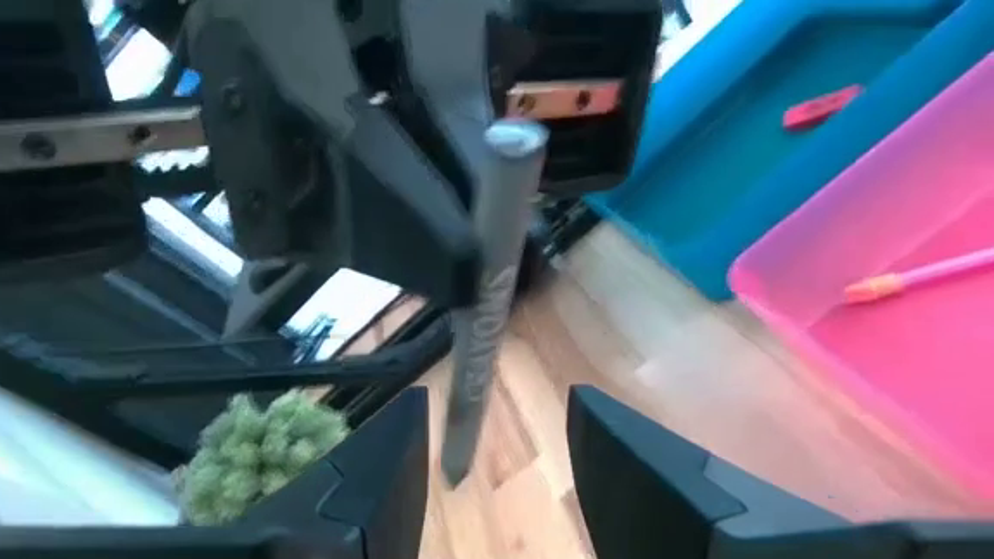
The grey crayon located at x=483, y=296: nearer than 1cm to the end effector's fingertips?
Nope
